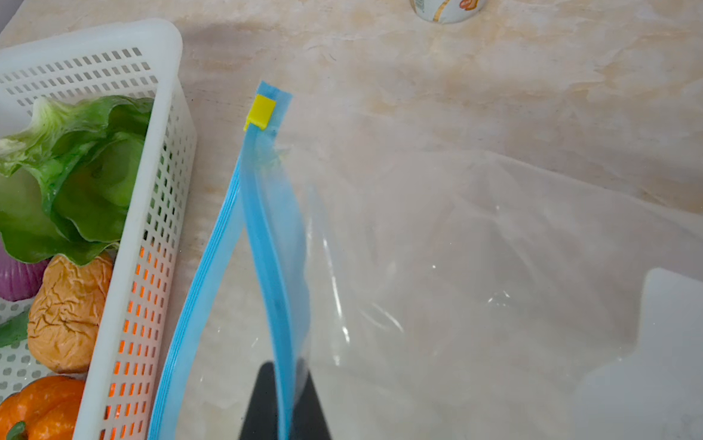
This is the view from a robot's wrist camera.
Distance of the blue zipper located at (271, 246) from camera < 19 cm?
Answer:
Yep
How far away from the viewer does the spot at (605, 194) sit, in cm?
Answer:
29.0 cm
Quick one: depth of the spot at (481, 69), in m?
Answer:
0.334 m
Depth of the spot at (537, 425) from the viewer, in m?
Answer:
0.255 m
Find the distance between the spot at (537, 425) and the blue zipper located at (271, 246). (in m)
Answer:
0.220 m
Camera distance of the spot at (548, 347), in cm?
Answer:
26.7 cm
